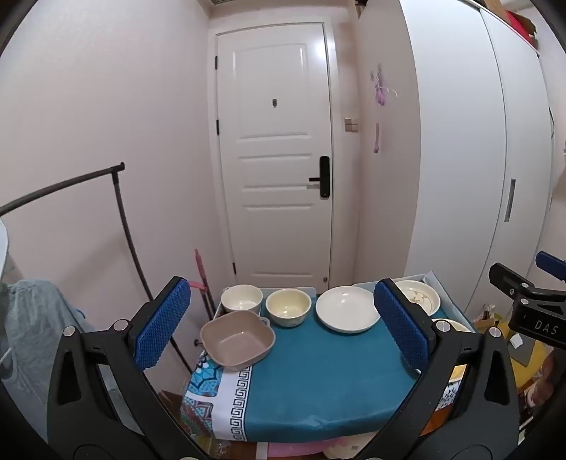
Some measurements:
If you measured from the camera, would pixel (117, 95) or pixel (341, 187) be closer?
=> Pixel (117, 95).
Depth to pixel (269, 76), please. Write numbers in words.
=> Forty-nine inches.
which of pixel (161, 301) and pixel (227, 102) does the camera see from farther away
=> Pixel (227, 102).
